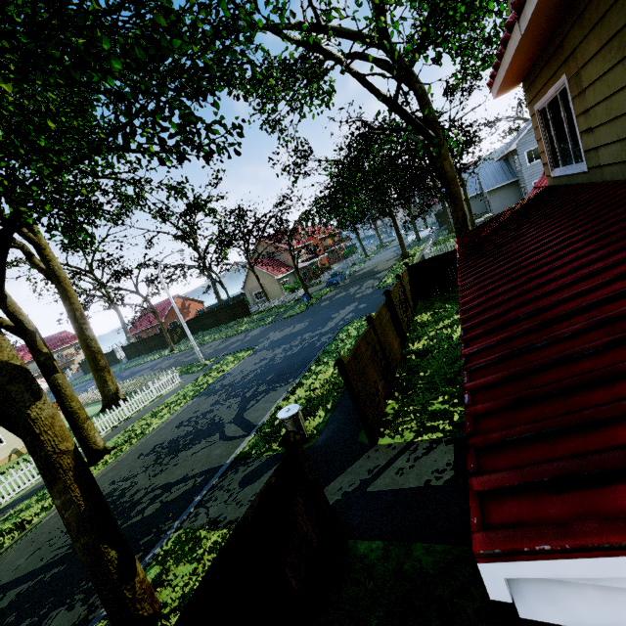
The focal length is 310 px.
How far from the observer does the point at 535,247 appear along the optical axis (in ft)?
11.2

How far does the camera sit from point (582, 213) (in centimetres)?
353

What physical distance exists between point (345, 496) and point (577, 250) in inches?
224

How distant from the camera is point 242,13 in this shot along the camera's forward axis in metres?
5.30

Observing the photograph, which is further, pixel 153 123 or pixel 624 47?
pixel 153 123

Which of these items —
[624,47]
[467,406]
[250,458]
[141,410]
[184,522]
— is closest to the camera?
[467,406]

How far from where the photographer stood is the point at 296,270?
34.0 m

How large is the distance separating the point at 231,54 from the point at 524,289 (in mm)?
6233

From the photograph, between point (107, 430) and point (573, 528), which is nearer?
point (573, 528)

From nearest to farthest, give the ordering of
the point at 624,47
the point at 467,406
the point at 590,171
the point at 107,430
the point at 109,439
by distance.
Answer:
the point at 467,406 < the point at 624,47 < the point at 590,171 < the point at 109,439 < the point at 107,430

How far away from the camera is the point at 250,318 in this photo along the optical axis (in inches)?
1537

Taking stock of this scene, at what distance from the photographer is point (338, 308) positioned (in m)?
24.3

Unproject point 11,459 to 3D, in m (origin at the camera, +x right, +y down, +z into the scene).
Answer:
(-18.33, 8.88, 19.02)

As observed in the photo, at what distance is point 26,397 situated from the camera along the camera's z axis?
4.84m

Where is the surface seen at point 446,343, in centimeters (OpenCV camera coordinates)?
(445, 103, 1042)

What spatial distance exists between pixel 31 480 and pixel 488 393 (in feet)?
64.6

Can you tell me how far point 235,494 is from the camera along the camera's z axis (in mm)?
7754

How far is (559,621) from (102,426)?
68.2 feet

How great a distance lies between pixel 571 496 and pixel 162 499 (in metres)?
10.6

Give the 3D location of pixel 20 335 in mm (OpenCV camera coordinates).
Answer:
(-12065, 947, 12891)

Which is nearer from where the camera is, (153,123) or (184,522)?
(153,123)

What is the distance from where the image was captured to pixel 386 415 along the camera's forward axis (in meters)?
8.15

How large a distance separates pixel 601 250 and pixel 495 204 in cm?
4010
